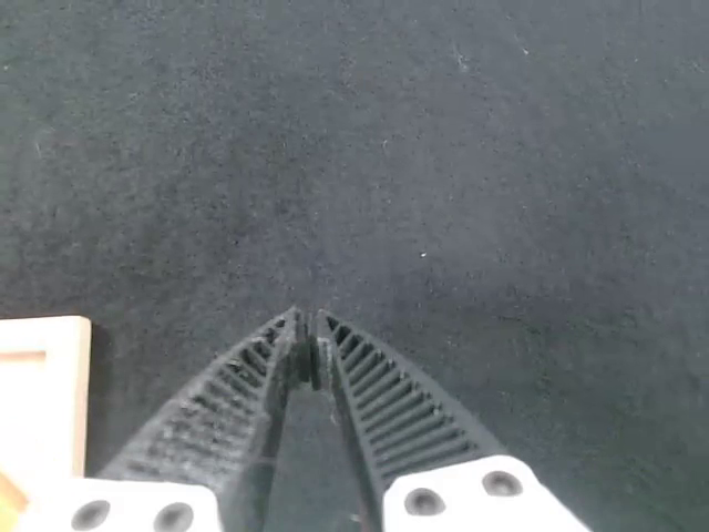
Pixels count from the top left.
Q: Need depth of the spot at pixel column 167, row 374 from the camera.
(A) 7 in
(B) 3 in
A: (A)
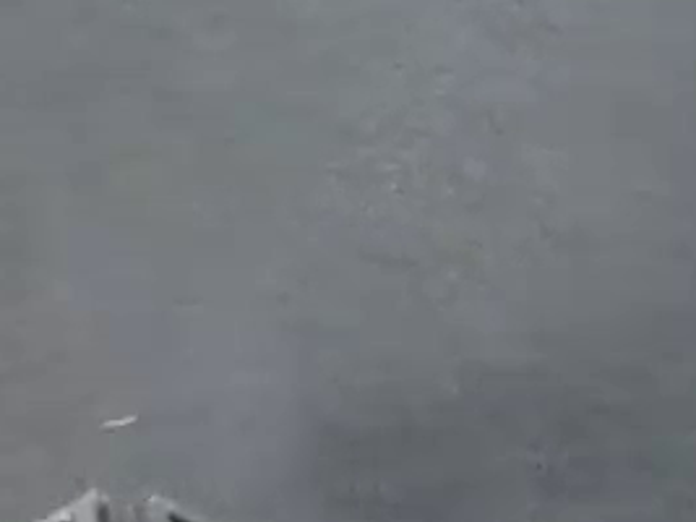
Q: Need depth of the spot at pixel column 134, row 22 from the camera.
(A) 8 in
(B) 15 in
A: (A)
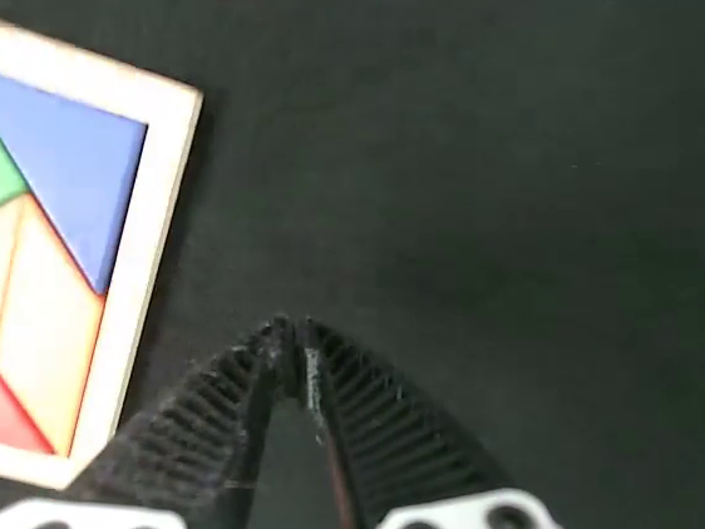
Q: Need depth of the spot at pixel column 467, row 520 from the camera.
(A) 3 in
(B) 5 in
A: (A)
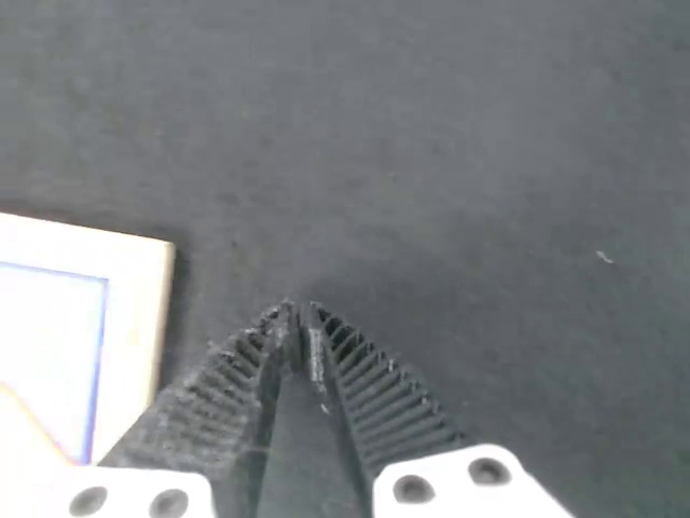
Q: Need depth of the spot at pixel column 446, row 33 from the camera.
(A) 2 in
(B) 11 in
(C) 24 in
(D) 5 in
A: (D)
